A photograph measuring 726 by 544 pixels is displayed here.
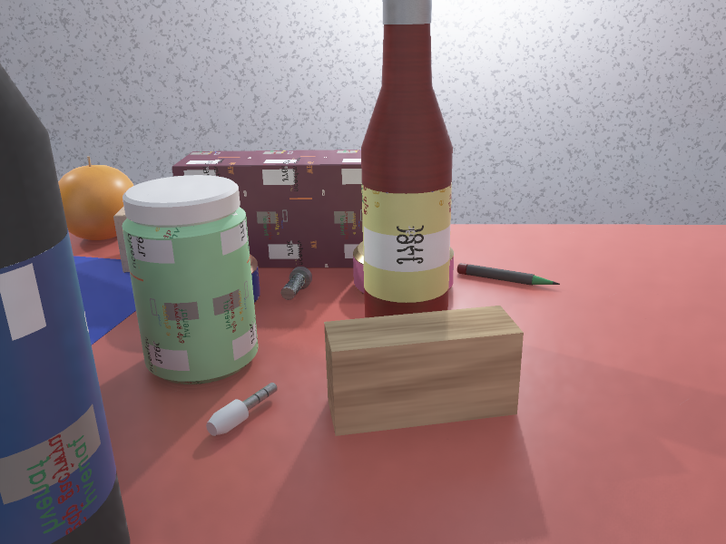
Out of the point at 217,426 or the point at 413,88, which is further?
the point at 413,88

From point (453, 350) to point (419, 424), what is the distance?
50mm

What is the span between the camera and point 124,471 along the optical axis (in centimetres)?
34.8

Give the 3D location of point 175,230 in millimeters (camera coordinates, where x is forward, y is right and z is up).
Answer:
(385, -109, 24)

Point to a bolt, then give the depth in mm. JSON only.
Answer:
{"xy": [297, 282], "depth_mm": 545}

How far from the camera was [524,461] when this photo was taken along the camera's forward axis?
349 millimetres

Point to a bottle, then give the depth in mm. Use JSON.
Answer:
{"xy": [407, 174], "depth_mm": 408}

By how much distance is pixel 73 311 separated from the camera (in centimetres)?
24.3

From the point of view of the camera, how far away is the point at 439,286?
17.57 inches

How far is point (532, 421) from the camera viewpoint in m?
0.382

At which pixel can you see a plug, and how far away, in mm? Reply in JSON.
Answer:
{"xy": [237, 412], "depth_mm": 378}

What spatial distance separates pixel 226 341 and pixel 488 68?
2.342ft

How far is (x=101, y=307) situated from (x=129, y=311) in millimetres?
27

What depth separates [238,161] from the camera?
58.9 centimetres

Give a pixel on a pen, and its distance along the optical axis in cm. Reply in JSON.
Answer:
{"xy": [503, 275], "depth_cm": 56.8}

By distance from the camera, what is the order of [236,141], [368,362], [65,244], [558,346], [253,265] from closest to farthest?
[65,244] < [368,362] < [558,346] < [253,265] < [236,141]

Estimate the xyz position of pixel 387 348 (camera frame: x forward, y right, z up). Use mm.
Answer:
(357, 13, -41)

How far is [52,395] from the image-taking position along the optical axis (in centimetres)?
23.6

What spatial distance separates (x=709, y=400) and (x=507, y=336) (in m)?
0.138

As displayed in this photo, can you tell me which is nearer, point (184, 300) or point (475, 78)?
point (184, 300)

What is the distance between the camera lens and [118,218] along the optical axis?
1.931 feet
